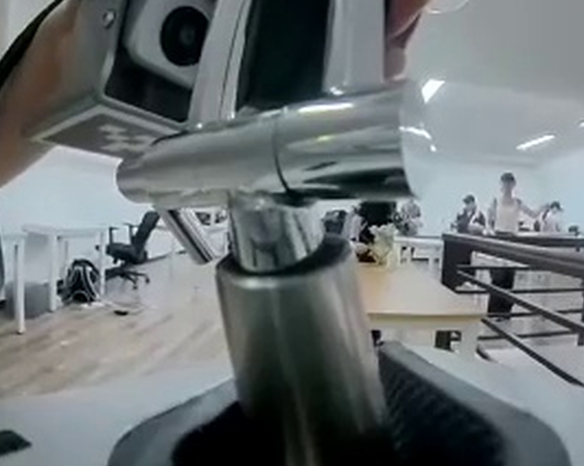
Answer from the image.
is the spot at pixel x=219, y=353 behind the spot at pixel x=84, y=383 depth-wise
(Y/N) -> Y.
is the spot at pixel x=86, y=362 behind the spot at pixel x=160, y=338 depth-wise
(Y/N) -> N.
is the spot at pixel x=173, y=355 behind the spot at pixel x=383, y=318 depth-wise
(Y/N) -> Y.
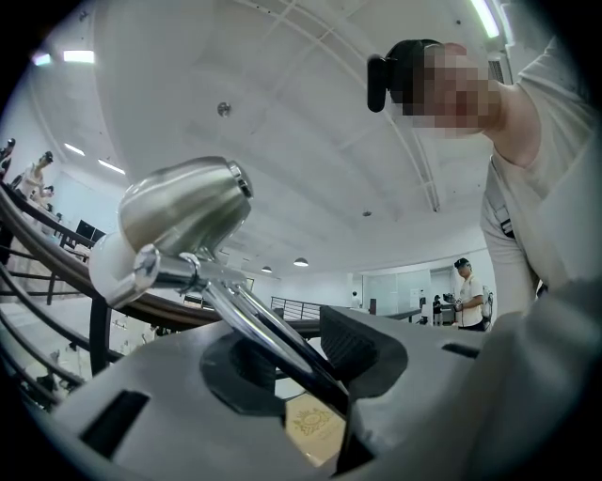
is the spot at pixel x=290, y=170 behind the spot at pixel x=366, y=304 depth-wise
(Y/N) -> N.
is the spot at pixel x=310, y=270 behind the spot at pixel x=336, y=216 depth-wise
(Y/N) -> Y.
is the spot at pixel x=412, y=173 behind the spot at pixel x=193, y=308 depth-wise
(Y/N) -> Y.
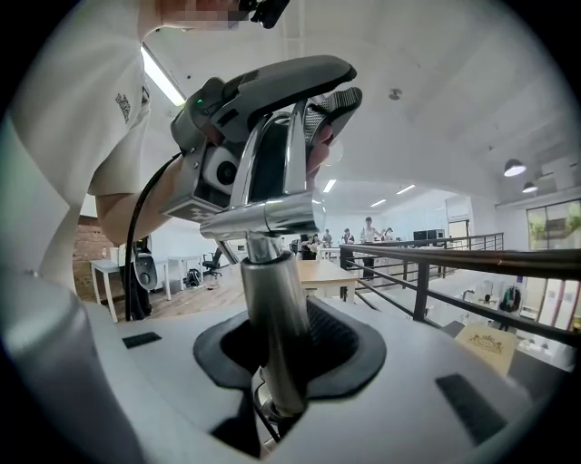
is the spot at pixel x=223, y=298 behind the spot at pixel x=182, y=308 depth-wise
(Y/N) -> Y.
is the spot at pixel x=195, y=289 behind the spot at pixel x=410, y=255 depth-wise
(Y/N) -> Y.
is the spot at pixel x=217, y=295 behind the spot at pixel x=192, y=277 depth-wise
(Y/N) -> N.
